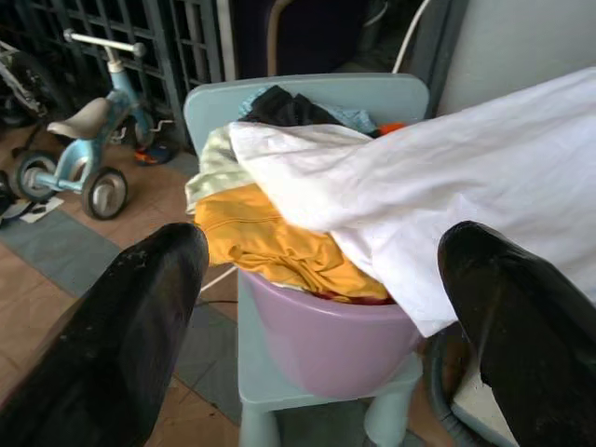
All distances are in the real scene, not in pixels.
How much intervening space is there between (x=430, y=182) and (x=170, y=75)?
3.985 feet

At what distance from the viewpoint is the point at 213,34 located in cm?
115.9

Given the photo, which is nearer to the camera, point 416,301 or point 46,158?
point 416,301

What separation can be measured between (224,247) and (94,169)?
1.034 metres

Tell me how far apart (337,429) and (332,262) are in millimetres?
626

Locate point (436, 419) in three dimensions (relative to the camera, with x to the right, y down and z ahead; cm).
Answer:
(29.7, 43.0, 83.3)

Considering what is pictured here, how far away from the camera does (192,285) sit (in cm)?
9.3

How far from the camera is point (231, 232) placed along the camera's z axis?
0.348 metres

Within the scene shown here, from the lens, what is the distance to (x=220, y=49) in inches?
47.95

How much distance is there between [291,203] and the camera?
0.346m

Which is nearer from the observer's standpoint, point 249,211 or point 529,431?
point 529,431

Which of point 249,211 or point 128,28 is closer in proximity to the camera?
point 249,211

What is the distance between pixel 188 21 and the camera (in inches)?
46.45

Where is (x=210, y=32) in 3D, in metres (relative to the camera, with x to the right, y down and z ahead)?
(-0.273, -0.582, 1.156)

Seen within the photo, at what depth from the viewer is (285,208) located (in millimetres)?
352

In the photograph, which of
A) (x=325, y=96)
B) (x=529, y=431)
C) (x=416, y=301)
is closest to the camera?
(x=529, y=431)

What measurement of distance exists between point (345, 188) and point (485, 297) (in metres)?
0.248

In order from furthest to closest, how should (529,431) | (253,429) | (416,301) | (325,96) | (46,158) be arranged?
(46,158) > (253,429) > (325,96) > (416,301) > (529,431)

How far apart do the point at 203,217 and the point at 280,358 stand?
9.87 inches

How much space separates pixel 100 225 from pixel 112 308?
1.259 metres

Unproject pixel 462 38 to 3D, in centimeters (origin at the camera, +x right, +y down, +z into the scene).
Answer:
(36.2, -41.4, 85.1)

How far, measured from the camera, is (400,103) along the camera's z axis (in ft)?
1.839

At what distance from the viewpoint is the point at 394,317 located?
324mm
